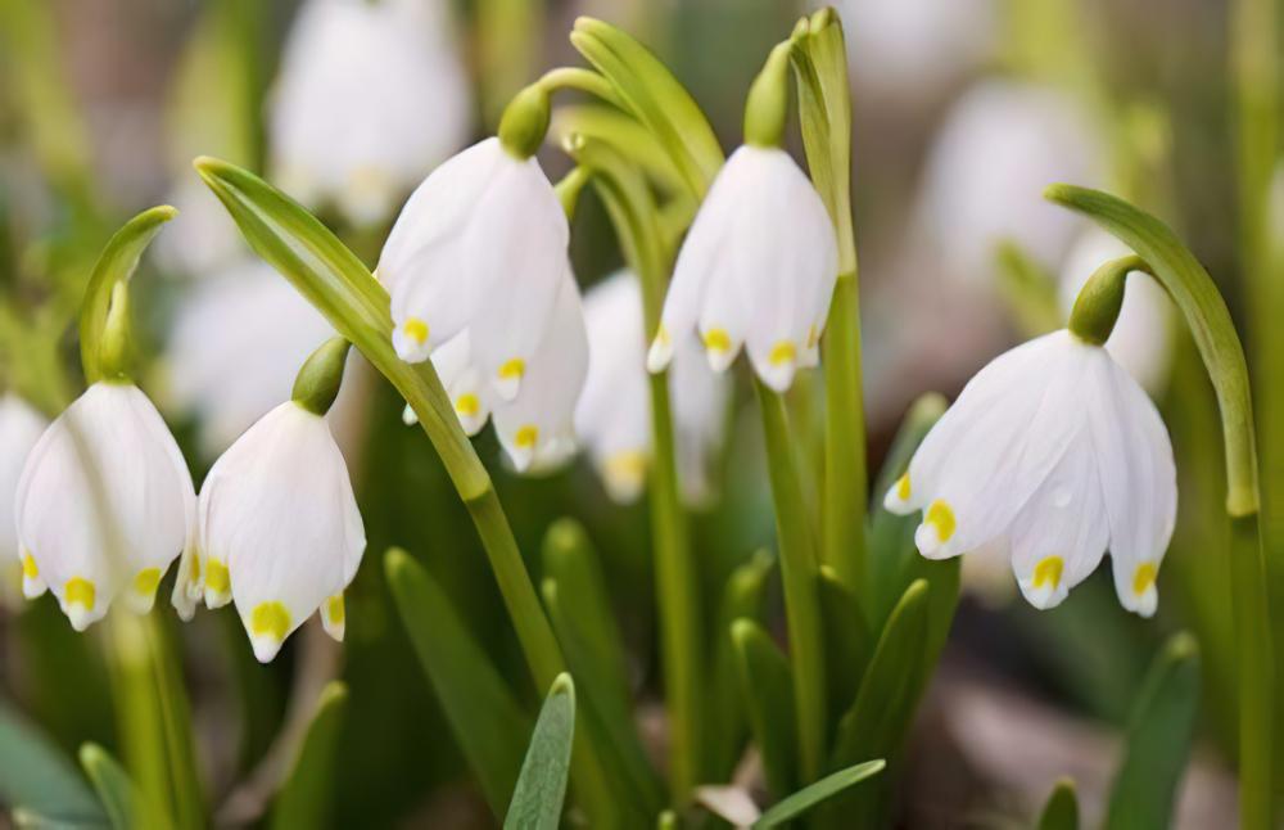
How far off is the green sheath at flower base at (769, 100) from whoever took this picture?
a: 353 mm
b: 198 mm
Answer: b
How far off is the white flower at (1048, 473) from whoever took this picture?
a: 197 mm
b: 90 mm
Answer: a
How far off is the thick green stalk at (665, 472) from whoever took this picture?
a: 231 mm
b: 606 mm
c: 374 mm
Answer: a
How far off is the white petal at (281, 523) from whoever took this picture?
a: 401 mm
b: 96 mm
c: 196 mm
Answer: c
